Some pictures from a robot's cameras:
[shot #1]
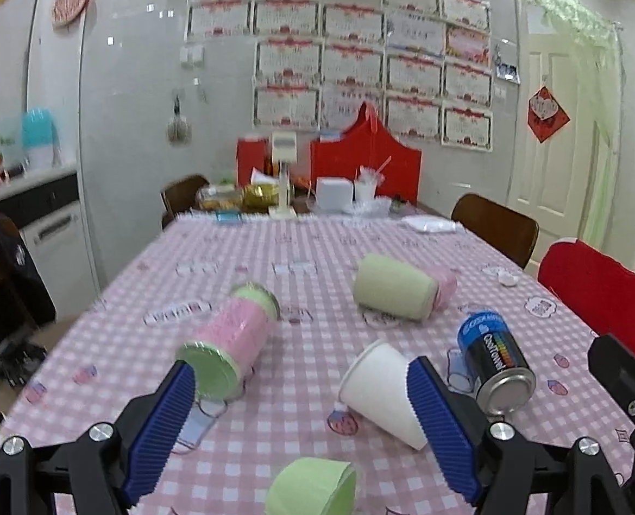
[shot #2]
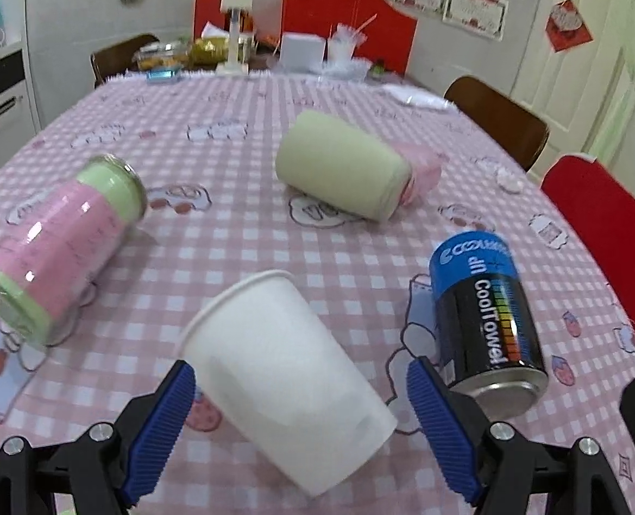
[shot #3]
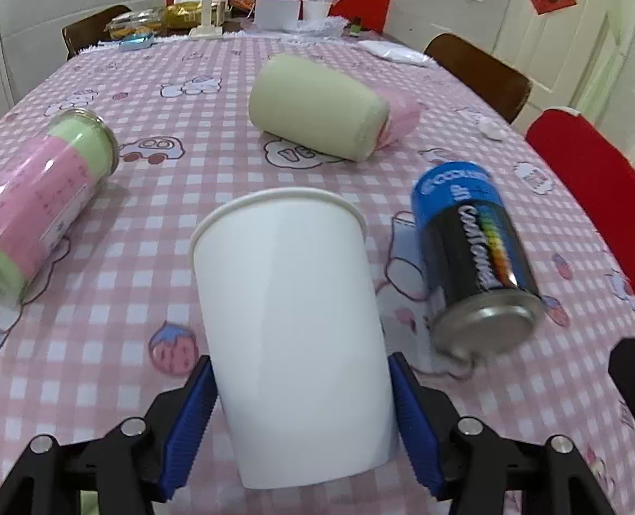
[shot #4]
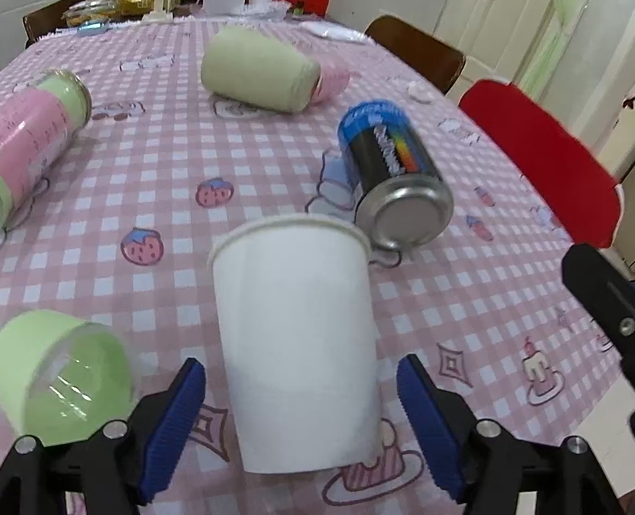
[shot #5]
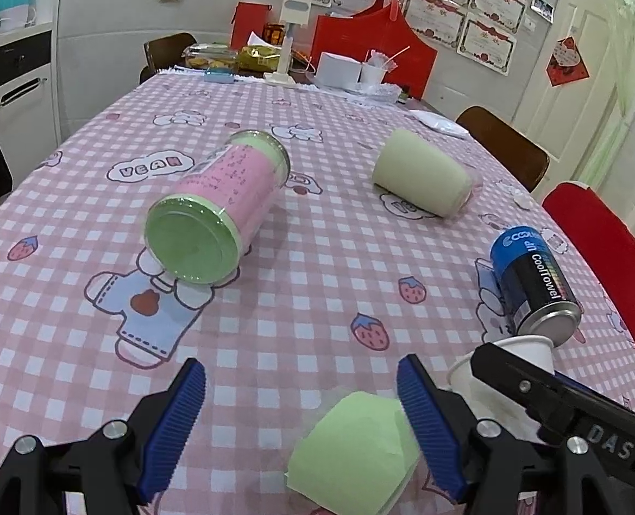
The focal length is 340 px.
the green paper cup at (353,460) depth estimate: 4.2 in
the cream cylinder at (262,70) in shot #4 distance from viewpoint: 10.8 in
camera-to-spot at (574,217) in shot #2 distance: 21.1 in
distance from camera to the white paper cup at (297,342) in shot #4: 4.3 in
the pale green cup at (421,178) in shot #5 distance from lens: 13.6 in
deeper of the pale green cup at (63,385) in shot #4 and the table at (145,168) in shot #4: the table
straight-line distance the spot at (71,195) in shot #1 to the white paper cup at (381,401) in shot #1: 60.3 in
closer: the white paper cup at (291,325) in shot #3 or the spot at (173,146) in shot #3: the white paper cup at (291,325) in shot #3
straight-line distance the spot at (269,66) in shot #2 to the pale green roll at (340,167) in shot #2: 23.3 in
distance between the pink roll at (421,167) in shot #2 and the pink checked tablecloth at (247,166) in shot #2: 7.0 in
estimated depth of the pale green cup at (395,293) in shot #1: 16.8 in
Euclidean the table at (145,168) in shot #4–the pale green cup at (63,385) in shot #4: 7.0 in
